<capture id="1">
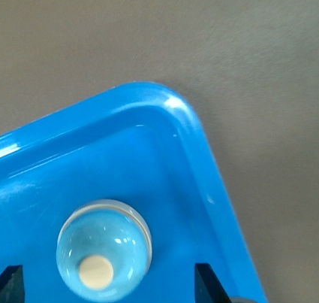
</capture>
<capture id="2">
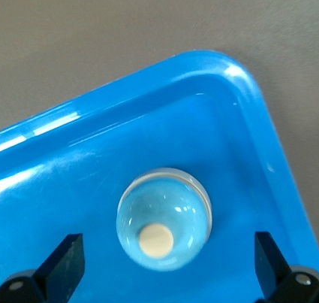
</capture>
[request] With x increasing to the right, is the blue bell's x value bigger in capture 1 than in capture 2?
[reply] no
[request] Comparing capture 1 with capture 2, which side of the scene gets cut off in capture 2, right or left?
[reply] right
